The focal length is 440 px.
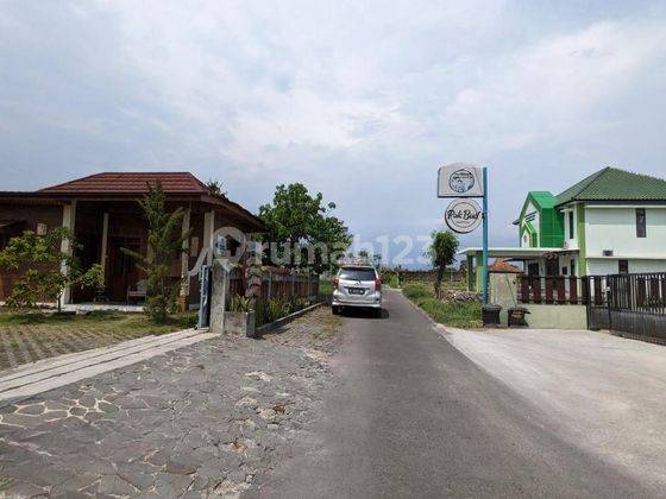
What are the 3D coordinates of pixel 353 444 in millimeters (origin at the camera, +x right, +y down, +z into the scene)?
(198, 1901, 4255)

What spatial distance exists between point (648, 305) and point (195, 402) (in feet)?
39.6

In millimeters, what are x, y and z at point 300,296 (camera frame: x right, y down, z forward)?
(-1354, 1921, 17849)

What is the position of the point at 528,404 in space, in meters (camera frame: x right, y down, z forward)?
(2.57, 2.05, 5.83)

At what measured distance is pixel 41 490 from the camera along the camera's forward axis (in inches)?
115

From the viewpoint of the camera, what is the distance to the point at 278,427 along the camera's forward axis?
4.69 meters

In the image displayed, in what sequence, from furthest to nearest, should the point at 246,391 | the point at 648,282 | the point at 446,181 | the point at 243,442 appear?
the point at 446,181 > the point at 648,282 > the point at 246,391 > the point at 243,442

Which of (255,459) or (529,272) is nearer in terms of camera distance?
(255,459)

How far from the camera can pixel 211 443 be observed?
13.4 feet

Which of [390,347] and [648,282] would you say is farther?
[648,282]

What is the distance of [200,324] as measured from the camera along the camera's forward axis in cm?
963

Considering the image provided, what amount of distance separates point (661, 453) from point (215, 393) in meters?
4.73

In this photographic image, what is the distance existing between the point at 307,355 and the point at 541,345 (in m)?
6.14

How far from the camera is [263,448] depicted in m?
4.14

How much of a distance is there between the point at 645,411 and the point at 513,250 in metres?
22.2

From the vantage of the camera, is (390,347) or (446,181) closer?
(390,347)

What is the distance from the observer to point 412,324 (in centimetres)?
1434

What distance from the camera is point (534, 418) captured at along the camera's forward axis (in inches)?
207

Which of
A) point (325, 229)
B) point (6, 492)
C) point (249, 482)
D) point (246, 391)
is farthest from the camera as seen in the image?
point (325, 229)

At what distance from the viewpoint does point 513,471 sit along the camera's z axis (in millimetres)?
3792

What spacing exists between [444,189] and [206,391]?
1471 centimetres

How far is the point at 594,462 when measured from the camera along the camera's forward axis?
13.2 feet

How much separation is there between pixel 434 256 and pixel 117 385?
37.1 meters
